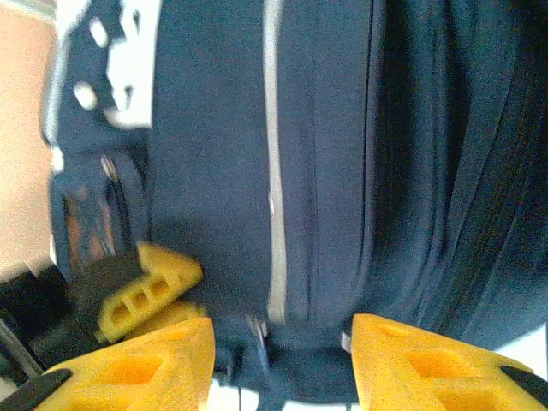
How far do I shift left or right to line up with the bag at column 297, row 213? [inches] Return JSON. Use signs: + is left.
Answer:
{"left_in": -0.3}
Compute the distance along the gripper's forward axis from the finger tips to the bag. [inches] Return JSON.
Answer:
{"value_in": 2.9}
